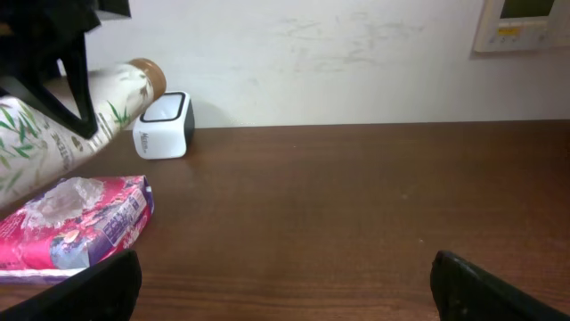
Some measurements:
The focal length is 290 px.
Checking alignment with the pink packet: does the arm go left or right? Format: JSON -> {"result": "left"}
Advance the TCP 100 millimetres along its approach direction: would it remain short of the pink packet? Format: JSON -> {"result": true}
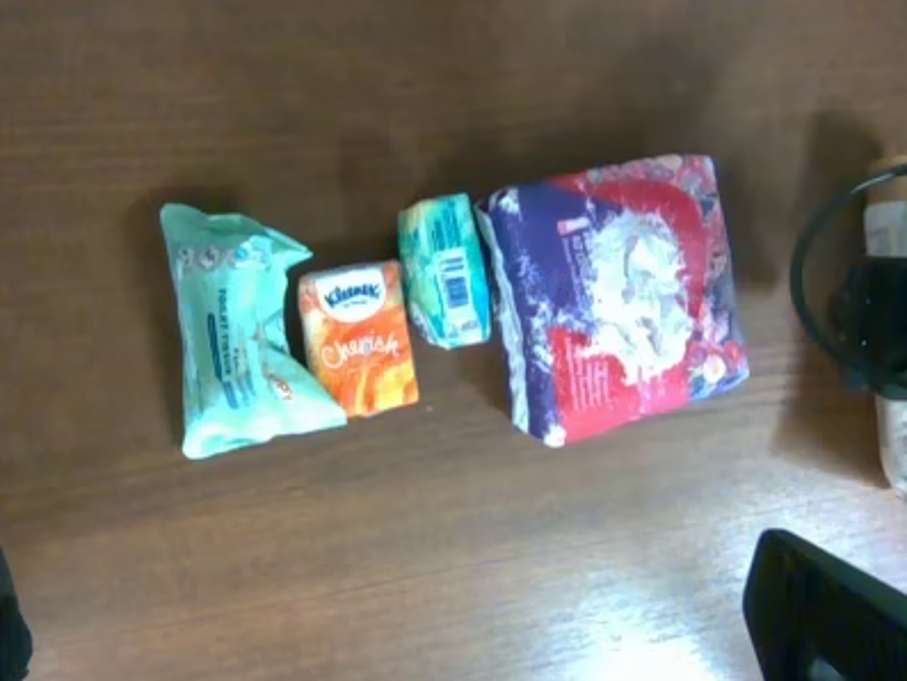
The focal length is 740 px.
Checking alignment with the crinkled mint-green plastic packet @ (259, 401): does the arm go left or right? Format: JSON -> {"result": "left"}
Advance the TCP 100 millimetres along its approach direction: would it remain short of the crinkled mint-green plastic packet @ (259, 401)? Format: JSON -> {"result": true}
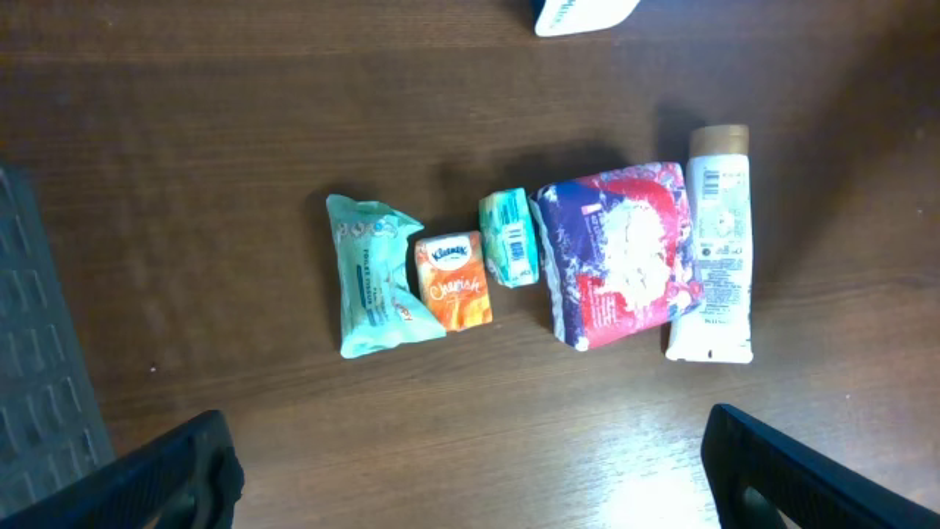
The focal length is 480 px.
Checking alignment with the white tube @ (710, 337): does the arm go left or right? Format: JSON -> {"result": "right"}
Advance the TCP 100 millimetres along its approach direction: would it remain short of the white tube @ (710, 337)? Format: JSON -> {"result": true}
